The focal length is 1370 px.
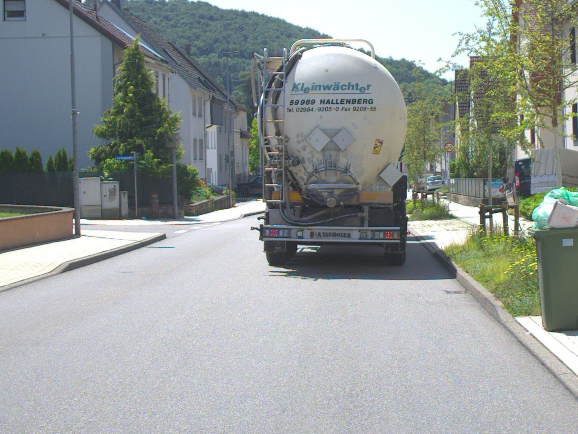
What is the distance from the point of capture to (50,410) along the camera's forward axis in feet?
30.7

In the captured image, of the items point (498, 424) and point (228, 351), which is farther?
point (228, 351)

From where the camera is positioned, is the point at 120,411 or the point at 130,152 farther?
the point at 130,152

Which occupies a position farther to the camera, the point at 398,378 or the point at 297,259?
the point at 297,259

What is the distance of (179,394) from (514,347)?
4175 mm

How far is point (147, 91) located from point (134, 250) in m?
24.8

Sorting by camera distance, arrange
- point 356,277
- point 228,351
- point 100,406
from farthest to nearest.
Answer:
point 356,277 → point 228,351 → point 100,406

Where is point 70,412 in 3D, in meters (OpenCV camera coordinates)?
(-1.46, 1.30, 9.25)

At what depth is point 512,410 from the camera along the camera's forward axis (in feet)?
30.7

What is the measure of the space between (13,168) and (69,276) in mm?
27940

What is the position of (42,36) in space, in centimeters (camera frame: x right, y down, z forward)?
(-1021, -742, 5714)

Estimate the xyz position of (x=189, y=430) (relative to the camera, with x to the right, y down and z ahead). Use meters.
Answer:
(-0.62, 1.32, 8.61)

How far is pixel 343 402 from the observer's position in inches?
381

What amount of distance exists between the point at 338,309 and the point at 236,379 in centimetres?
594

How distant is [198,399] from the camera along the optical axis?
9770 millimetres

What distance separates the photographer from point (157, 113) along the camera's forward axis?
175ft

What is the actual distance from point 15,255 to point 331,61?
7.45 m

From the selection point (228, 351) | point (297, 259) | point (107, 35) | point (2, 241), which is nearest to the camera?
point (228, 351)

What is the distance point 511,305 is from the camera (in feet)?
52.0

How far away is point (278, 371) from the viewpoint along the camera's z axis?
11.2m

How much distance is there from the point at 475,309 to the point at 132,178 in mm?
35406

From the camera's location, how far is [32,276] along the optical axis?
70.1ft

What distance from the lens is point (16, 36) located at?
57.2 meters
